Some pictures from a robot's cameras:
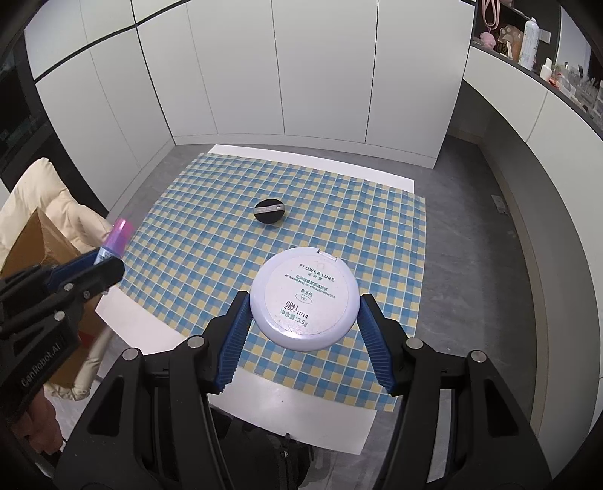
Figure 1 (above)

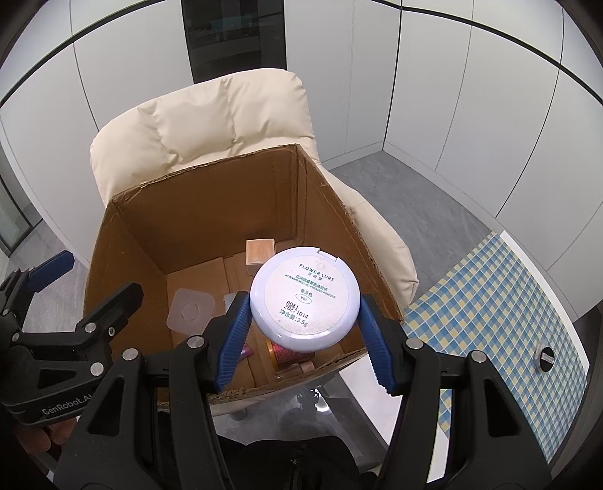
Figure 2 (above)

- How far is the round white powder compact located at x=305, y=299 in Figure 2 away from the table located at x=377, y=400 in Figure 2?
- 0.261 metres.
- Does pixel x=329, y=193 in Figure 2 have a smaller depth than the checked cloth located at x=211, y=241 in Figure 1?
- Yes.
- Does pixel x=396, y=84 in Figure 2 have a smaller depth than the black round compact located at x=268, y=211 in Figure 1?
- No.
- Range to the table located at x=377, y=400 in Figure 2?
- 0.250 metres.
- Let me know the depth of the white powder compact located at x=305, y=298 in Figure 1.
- 0.110 metres.
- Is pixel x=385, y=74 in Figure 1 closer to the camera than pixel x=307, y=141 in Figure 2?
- No.
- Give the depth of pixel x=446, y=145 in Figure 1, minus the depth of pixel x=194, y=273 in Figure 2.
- 0.936 metres.
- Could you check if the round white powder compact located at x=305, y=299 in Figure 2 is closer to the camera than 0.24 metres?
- Yes.
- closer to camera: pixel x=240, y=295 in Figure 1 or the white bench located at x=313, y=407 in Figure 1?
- Pixel x=240, y=295 in Figure 1.
